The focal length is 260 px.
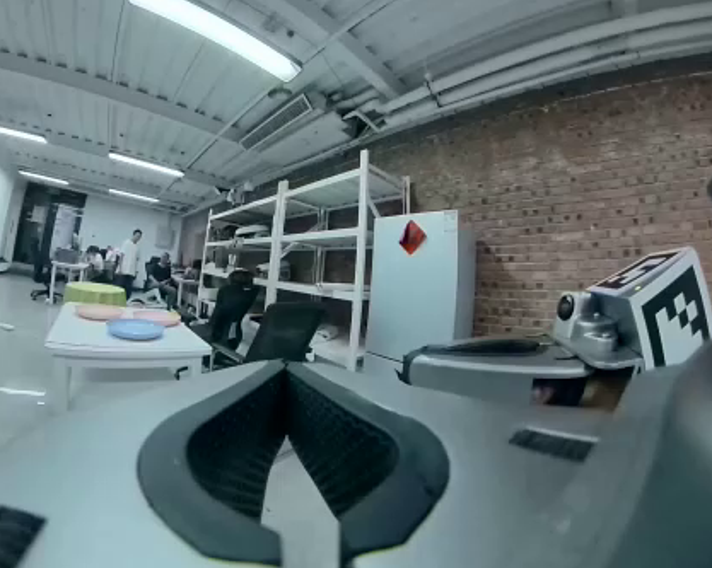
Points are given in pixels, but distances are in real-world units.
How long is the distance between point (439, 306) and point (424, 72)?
6.553 ft

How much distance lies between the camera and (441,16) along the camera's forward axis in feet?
4.105

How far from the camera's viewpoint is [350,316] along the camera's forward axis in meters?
2.562

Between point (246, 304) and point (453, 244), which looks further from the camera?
point (246, 304)

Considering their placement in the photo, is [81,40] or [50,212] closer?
[81,40]

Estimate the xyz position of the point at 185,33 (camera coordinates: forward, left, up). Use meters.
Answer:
(1.120, 1.252, 1.968)

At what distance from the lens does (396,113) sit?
1.950 m

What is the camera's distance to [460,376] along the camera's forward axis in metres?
0.154

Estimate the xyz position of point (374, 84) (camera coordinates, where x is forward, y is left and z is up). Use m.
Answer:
(1.771, -0.240, 1.622)

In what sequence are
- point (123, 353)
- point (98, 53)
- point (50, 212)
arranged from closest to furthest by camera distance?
point (123, 353) → point (98, 53) → point (50, 212)

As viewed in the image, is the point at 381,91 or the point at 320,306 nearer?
the point at 320,306

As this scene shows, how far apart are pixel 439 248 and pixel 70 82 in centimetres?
364.0

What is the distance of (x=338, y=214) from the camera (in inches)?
106.01

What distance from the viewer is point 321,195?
7.402 feet

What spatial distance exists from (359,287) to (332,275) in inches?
43.08

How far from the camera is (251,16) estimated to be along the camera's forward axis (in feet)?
3.636

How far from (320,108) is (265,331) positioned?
2.010 meters

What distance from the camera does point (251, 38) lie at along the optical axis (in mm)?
1021

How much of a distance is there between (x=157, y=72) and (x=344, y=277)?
286.9 centimetres

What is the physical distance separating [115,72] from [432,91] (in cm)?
304.5

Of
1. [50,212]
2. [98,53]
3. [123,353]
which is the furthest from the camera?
[50,212]

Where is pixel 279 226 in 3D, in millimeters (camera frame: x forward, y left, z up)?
(2284, 708, 534)

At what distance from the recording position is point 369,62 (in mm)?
1585
